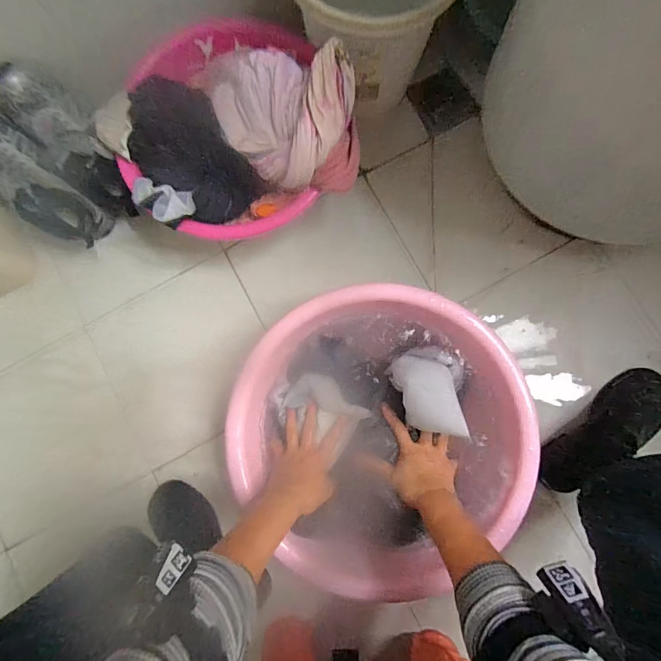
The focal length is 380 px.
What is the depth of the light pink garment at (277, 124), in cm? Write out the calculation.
Endpoints: (199, 84), (355, 84)
Real size: about 20.9 cm
Apparent size = 355 - 199 = 156 px
Depth = focal length * real size / apparent size = 380 * 20.9 / 156 = 50.9 cm
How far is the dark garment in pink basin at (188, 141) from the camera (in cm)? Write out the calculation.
Endpoints: (140, 82), (232, 221)
Real size: about 26.5 cm
Apparent size = sqrt((232 - 140)^2 + (221 - 82)^2) = 167 px
Depth = focal length * real size / apparent size = 380 * 26.5 / 167 = 60.3 cm
